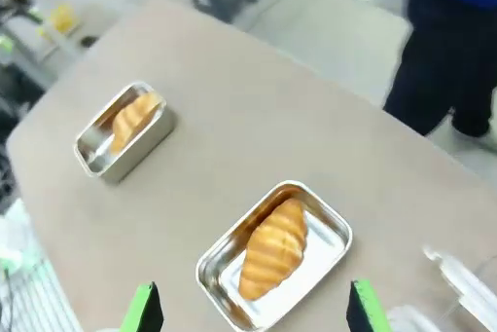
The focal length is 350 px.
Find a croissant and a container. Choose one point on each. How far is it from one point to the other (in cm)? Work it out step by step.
Croissant: at (275, 245), depth ≈ 43.1 cm
Container: at (330, 233), depth ≈ 45.7 cm
Difference across the image ≈ 7.8 cm
Depth difference = 45.7 − 43.1 = 2.6 cm
Distance = √(difference across the image² + depth difference²) = √(7.8² + 2.6²) = 8.2 cm
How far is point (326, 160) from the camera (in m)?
0.50
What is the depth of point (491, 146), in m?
1.17
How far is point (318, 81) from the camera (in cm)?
56.3
